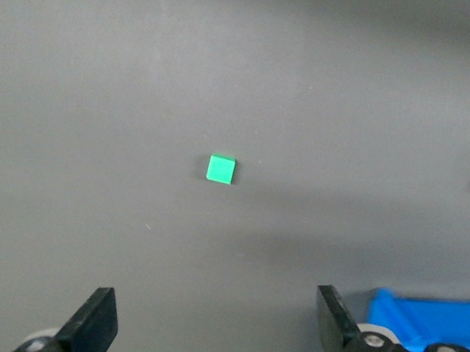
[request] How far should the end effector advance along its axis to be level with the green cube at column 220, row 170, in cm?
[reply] 37.2 centimetres from the fingertips.
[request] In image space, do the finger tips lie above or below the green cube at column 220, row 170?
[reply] The finger tips appear below the green cube at column 220, row 170 in the image.
